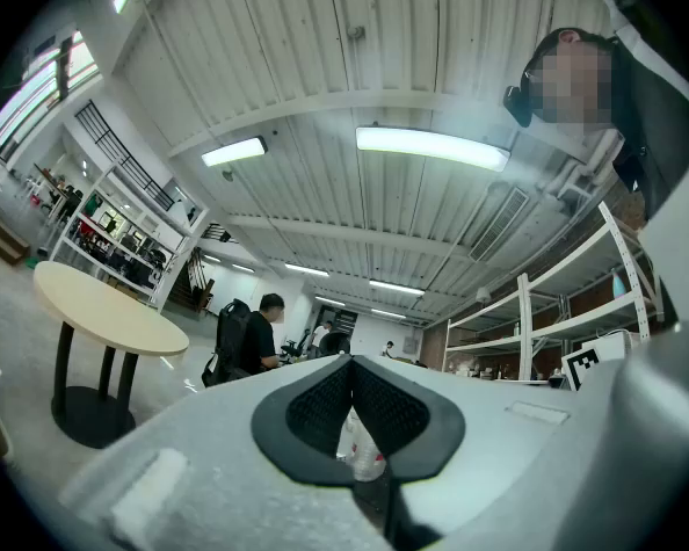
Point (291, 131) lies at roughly 1.56 m from the camera.
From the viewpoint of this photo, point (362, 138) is 1.16 m away.
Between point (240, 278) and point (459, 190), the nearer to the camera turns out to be point (459, 190).
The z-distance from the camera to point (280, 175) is 2.23 m.
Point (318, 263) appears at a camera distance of 4.73 m.
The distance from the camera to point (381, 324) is 5.65 m.
